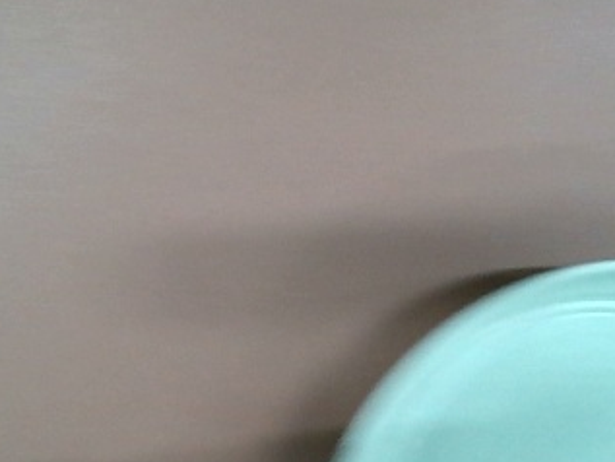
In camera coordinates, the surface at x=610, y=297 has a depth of 24.9cm.
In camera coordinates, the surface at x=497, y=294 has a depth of 25.2cm.
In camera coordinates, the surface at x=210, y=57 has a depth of 23.4cm.
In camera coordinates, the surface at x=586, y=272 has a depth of 23.3cm.
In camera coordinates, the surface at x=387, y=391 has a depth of 22.6cm.
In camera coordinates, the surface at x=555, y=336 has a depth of 25.2cm.
